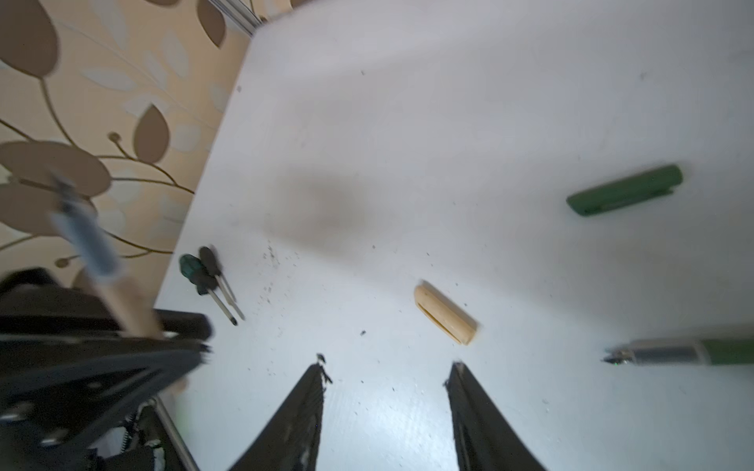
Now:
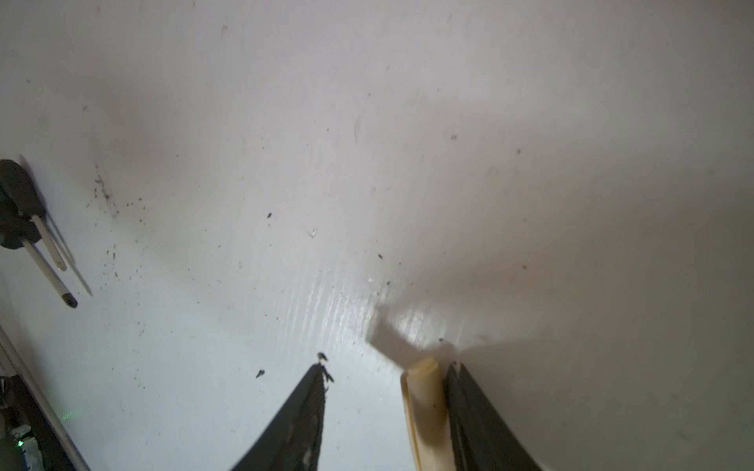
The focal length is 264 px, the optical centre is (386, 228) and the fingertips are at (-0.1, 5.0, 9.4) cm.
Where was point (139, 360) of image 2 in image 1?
[273, 355]
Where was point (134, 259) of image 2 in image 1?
[284, 288]
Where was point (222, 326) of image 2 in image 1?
[340, 311]
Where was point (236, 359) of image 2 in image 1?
[348, 329]
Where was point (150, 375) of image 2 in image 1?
[281, 362]
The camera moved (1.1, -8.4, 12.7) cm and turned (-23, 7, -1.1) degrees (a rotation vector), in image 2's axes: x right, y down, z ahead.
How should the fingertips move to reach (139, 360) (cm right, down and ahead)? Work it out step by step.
Same point in image 1: (273, 355)
Lens distortion: small
With the camera's turn undone = (273, 355) rotated by (23, -7, 1.1) degrees = (245, 242)
Parallax in y = 242 - 360 = -118 px
Pixels from centre = 242 - 228 = 14 px
Depth = (focal length * move down - pixels from centre * move ahead) / parallax = (264 * (-8.4) - 14 * 12.7) / (-118) = (-2217.6 - 177.8) / (-118) = -2395.4 / (-118) = 20.3 cm
Right of the camera ~ -19.1 cm
Down from the camera ~ 9.5 cm
From the fingertips = (right, down, depth) - fingertips = (-19.1, 9.5, 20.3) - (-0.1, 5.0, 9.4) = (-19.0, 4.5, 10.9) cm
Between the fingers? no
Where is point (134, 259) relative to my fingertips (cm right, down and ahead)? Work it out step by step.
Same point in image 1: (284, 288)
Lens distortion: small
With the camera's turn undone = (284, 288) rotated by (23, -7, 1.1) degrees = (245, 178)
Parallax in x = 245 - 134 = 111 px
Pixels from centre = 245 - 386 = -141 px
Depth = (focal length * move right - pixels from centre * move ahead) / parallax = (264 * 1.1 - (-141) * 12.7) / 111 = (290.4 - (-1790.7)) / 111 = 2081.1 / 111 = 18.7 cm
Right of the camera = (x - centre x) * depth / focal length = (134 - 386) * 18.7 / 264 = -17.8 cm
Down from the camera = (y - centre y) * depth / focal length = (259 - 228) * 18.7 / 264 = 2.2 cm
From the fingertips = (right, down, depth) - fingertips = (-17.8, 2.2, 18.7) - (-0.1, 5.0, 9.4) = (-17.7, -2.8, 9.3) cm
Between the fingers? no
